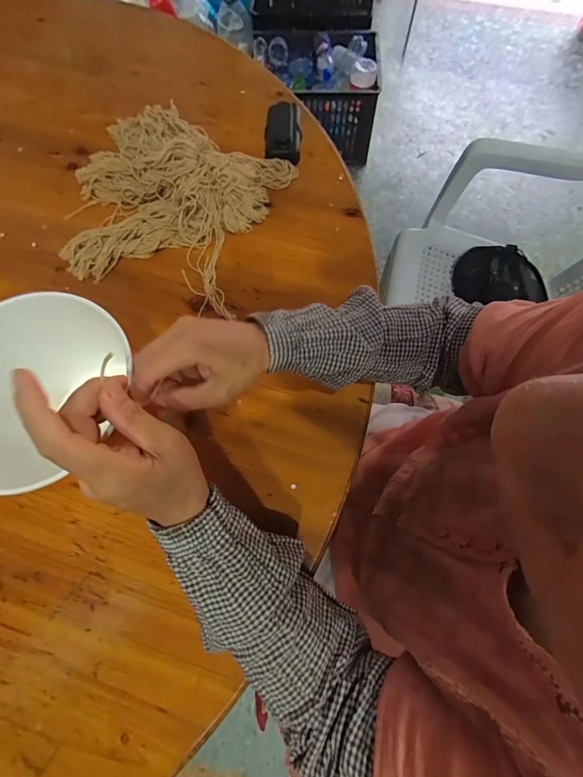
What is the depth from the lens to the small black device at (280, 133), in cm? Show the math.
Edges: (286, 101), (280, 159)
Actual span across the view ~ 8.8 cm
Span in the image = sqrt((286 - 280)**2 + (159 - 101)**2) = 58 px
Focal length ~ 350 px
Depth = focal length * actual span / span in the image = 350 * 8.8 / 58 = 53.1 cm
